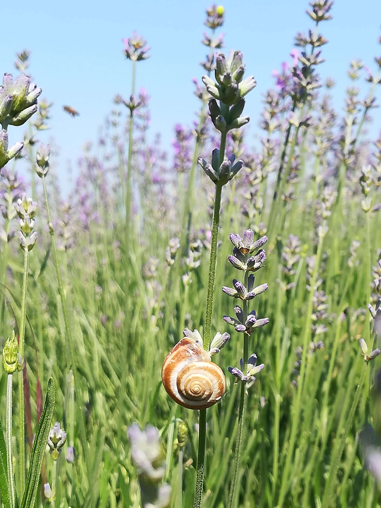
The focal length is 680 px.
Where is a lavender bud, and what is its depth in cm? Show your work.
Location: (56, 440)
Opposite edges: (54, 460), (58, 422)
Apparent size = √((58 − 54)² + (460 − 422)²) = 38 px
Real size ≈ 1.4 cm
Depth = focal length × real size / apparent size = 680 × 1.4 / 38 = 25.1 cm
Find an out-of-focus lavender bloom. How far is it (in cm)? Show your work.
Location: (182, 149)
Opposite edges: (182, 125), (182, 172)
Apparent size = 172 − 125 = 47 px
Real size ≈ 3.8 cm
Depth = focal length × real size / apparent size = 680 × 3.8 / 47 = 55.0 cm
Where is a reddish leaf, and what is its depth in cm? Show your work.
Location: (27, 406)
Opposite edges: (24, 358), (30, 450)
Apparent size = √((30 − 24)² + (450 − 358)²) = 92 px
Real size ≈ 3.4 cm
Depth = focal length × real size / apparent size = 680 × 3.4 / 92 = 25.1 cm
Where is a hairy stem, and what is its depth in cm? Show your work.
Location: (20, 377)
Opposite edges: (22, 491), (26, 249)
Apparent size = √((26 − 22)² + (491 − 249)²) = 242 px
Real size ≈ 8.0 cm
Depth = focal length × real size / apparent size = 680 × 8.0 / 242 = 22.5 cm
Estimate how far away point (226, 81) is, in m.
0.187
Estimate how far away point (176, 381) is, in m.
0.195
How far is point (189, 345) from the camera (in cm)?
19.5
